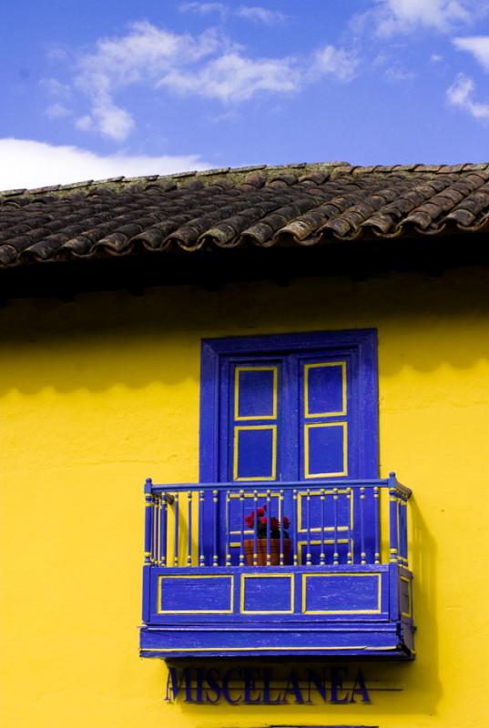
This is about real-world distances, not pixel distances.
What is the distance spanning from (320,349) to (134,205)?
7.52 feet

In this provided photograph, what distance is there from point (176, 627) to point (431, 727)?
1.91 meters

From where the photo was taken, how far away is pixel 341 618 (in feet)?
38.3

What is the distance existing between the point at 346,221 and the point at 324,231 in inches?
10.2

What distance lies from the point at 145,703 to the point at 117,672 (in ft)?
1.11

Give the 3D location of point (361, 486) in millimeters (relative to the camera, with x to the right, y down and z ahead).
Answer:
(817, 859, 11914)

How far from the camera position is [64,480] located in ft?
43.5

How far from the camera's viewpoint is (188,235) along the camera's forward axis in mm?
12312

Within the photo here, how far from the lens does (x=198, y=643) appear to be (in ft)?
39.1

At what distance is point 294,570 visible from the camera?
11867mm

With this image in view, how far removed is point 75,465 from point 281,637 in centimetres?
245

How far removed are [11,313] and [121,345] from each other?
1.04 meters

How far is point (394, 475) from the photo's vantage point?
11.9m

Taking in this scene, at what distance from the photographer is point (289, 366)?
13000mm

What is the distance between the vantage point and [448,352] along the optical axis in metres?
12.6

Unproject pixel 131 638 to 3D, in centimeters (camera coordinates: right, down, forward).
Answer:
(-84, 205, 1266)

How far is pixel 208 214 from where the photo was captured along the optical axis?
13055 millimetres

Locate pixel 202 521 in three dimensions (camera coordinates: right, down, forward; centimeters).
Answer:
(-31, 119, 1276)
